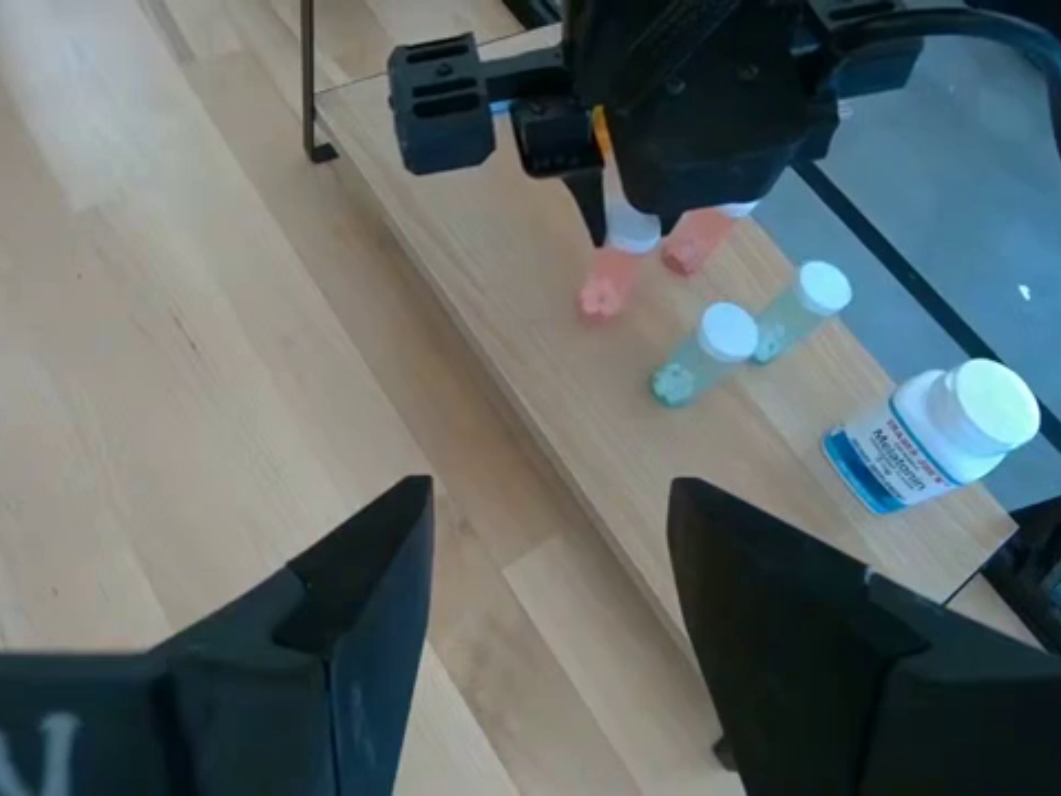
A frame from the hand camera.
Suppose a caption reads 'the round white cap located at (x=728, y=332) appears on the right side of the white bottle located at (x=918, y=445)'. Is the caption correct?
No.

After rotating this photo by 360 degrees, is the round white cap located at (x=728, y=332) to the right or left of the white bottle located at (x=918, y=445)?
Left.

